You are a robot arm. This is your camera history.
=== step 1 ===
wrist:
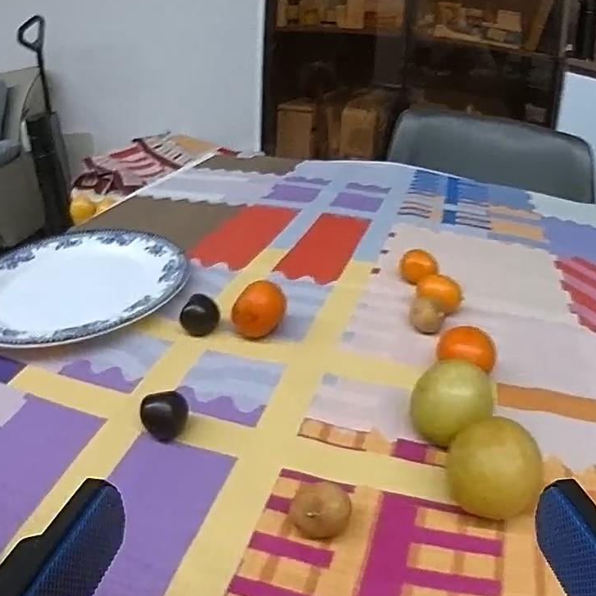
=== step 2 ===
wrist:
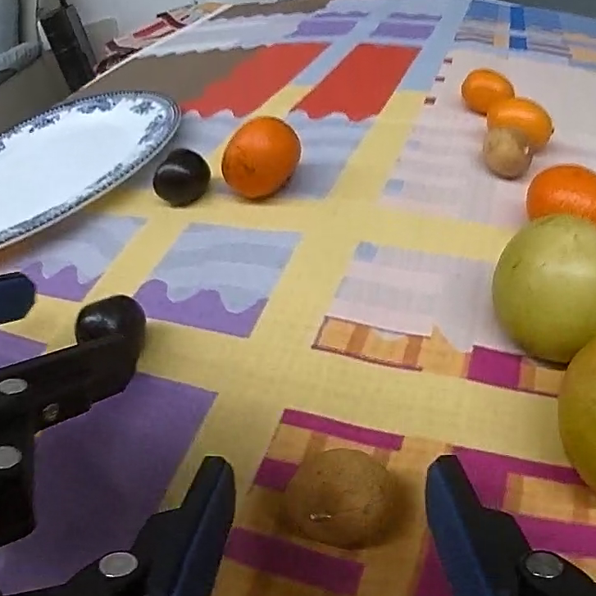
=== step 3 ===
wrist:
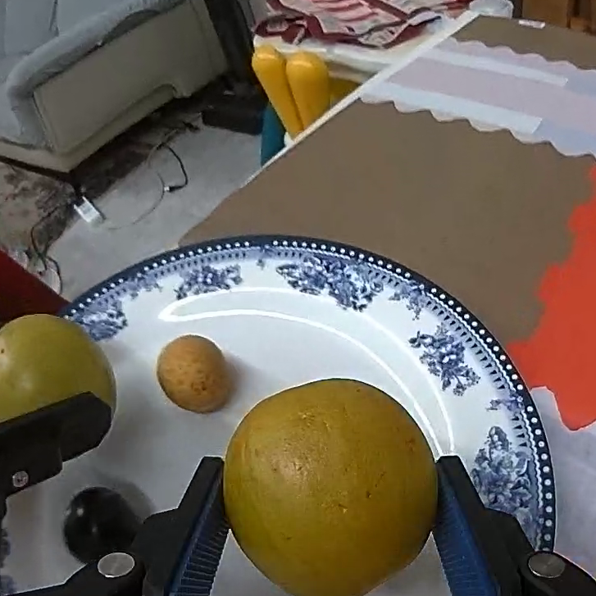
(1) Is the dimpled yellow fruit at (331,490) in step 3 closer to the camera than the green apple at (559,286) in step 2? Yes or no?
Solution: Yes
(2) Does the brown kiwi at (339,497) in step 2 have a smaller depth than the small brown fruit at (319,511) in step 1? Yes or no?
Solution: Yes
